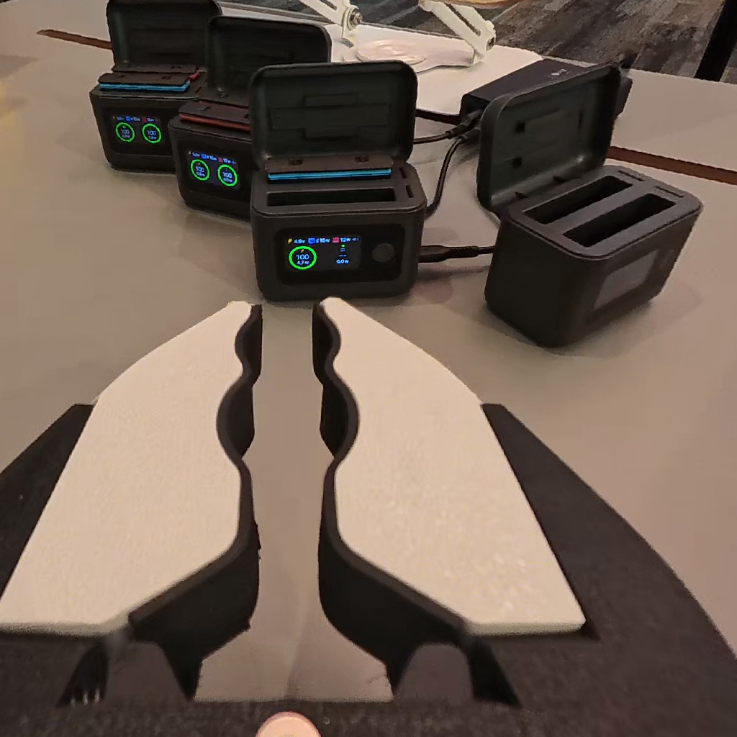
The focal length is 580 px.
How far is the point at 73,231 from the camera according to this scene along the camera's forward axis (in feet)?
1.014

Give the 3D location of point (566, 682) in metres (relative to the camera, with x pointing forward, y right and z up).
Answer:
(0.063, 0.019, -0.031)

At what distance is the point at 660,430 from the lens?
23.4 centimetres

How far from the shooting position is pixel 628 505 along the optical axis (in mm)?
210

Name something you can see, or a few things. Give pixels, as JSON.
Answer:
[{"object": "black power brick", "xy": [524, 89]}]

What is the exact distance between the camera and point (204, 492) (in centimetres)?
7.7

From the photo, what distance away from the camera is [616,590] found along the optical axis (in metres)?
0.072

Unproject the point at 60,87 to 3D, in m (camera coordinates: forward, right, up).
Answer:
(0.462, -0.272, 0.246)

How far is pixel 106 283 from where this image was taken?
0.278 metres

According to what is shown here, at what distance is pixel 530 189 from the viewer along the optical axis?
27.0 cm

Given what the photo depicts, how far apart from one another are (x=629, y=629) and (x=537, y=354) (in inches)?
7.79

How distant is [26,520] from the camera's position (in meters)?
0.070
